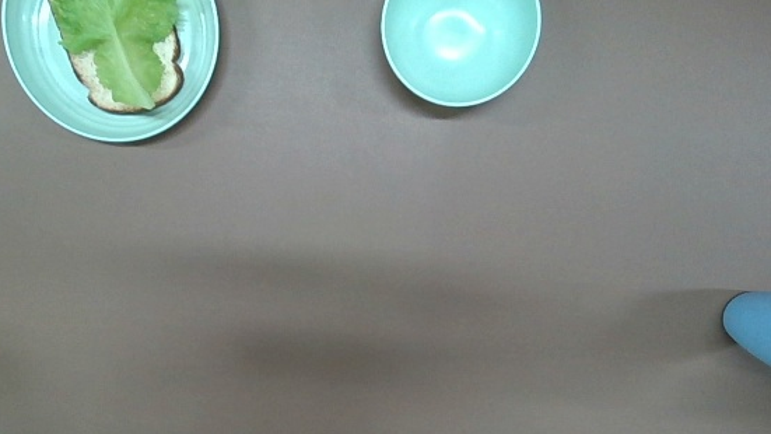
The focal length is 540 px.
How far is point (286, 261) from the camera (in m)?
0.556
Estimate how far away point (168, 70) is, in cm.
50.6
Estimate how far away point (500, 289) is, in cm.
55.8
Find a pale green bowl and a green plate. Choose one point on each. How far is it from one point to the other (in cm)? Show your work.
Pale green bowl: at (461, 21), depth ≈ 49.9 cm
Green plate: at (200, 28), depth ≈ 50.6 cm
Gap in the image plane ≈ 24.2 cm
Depth gap = 50.6 − 49.9 = 0.7 cm
Total distance = √(gap in the image plane² + depth gap²) = √(24.2² + 0.7²) = 24.2 cm
